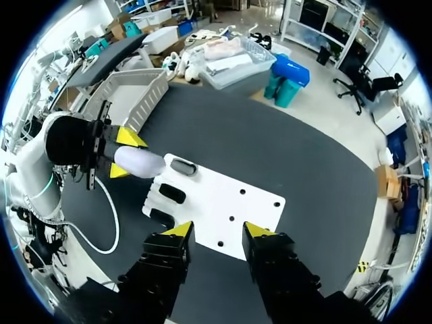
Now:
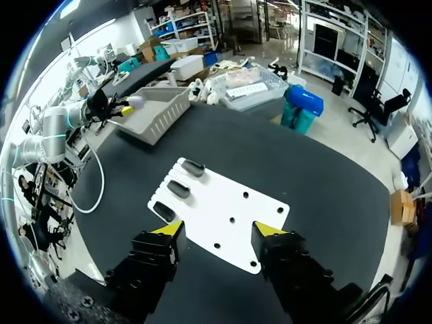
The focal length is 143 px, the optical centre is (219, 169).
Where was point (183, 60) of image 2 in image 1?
[155, 33]
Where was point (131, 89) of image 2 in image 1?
[101, 73]
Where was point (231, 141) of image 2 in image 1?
[220, 129]
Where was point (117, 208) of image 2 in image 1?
[111, 217]
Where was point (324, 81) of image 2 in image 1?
[308, 50]
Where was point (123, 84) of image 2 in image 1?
[93, 69]
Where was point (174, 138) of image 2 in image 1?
[156, 130]
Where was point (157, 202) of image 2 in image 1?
[153, 209]
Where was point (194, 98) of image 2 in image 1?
[170, 73]
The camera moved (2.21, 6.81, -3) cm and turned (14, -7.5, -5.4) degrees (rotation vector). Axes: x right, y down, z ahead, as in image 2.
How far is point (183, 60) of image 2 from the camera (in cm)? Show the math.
Same point in image 1: (155, 33)
Lens distortion: too large to triangulate
Depth by eye ≈ 138.6 cm
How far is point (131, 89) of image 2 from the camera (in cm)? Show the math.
Same point in image 1: (101, 73)
Lens distortion: too large to triangulate
Depth by eye ≈ 90.5 cm
